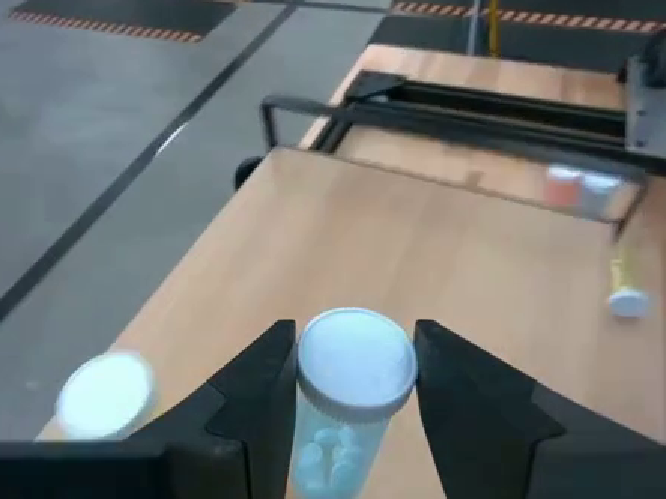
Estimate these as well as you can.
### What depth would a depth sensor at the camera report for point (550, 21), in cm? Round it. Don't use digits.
Two hundred forty-one centimetres.

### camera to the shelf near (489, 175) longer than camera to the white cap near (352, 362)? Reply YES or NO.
YES.

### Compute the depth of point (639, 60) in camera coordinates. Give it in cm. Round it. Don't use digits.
Fifty-seven centimetres.

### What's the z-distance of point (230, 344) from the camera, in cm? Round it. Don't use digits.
Twenty-one centimetres.

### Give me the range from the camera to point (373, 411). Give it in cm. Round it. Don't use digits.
Nine centimetres.

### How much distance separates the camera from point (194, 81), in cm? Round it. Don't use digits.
Two hundred twenty-seven centimetres.

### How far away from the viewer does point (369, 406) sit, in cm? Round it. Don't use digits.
Nine centimetres.

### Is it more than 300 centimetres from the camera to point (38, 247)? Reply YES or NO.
NO.

